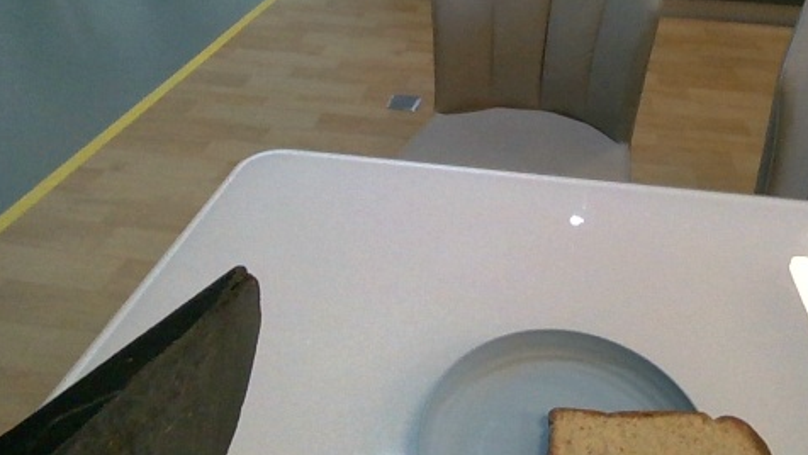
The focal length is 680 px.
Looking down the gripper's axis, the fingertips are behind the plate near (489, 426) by 24.0 cm.
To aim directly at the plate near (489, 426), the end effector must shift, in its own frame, down.
